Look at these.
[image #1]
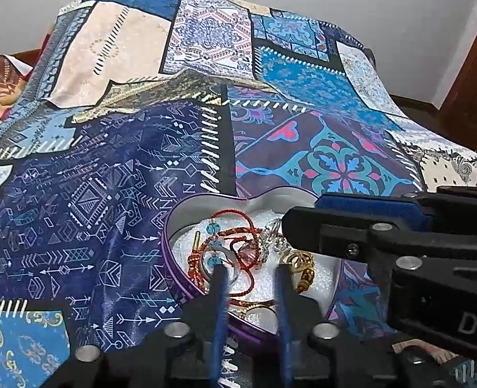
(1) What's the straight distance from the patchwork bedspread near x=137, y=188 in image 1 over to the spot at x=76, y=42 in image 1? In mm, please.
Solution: 373mm or so.
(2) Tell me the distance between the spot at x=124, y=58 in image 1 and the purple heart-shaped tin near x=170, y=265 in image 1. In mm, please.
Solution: Somewhere around 419mm.
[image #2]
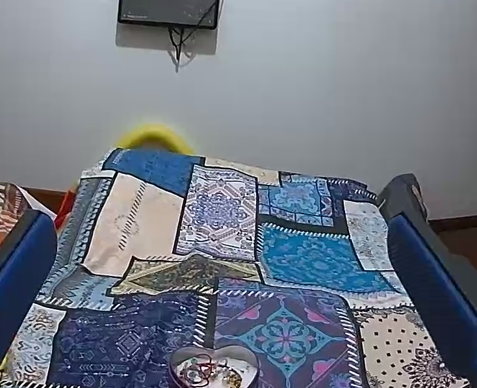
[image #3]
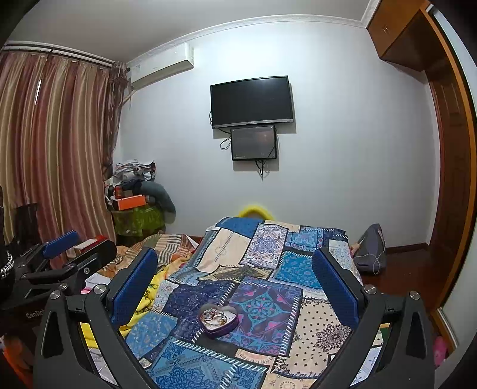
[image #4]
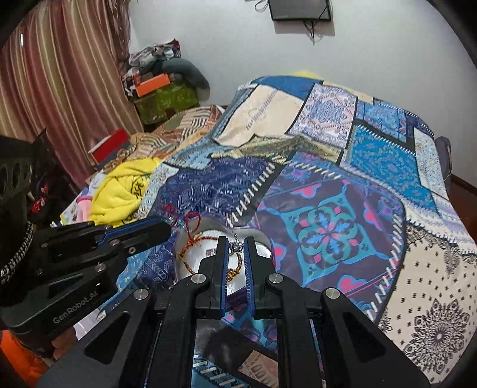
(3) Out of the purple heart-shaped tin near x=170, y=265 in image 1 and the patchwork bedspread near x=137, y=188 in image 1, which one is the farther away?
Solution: That would be the patchwork bedspread.
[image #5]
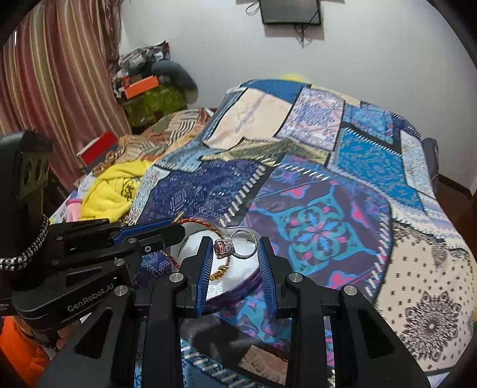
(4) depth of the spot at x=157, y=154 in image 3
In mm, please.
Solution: Estimated at 1879mm.
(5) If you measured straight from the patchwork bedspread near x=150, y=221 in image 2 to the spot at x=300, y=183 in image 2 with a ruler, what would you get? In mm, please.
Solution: Estimated: 423mm.
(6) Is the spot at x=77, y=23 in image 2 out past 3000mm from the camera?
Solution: no
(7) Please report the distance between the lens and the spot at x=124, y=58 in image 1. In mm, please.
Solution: The spot at x=124, y=58 in image 1 sits about 431mm away.
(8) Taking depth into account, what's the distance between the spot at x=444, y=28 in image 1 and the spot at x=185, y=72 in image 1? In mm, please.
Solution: I get 1966mm.
